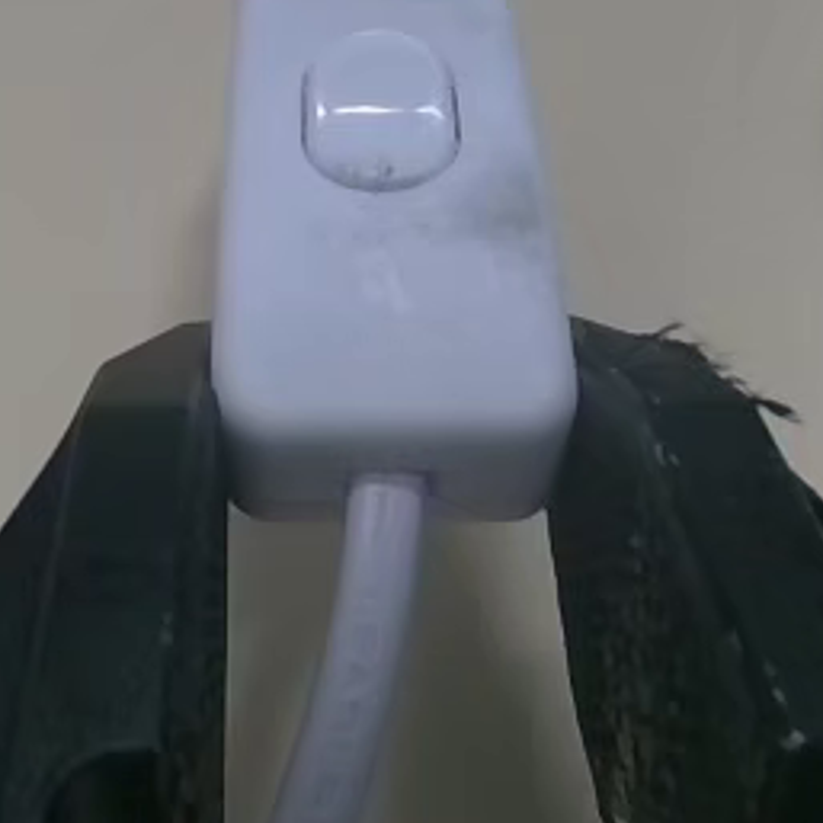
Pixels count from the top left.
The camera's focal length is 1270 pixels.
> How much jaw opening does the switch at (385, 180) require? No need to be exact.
In reality, the switch at (385, 180) is 1 cm wide.
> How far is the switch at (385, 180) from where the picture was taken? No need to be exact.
In camera coordinates, the switch at (385, 180) has a depth of 9 cm.
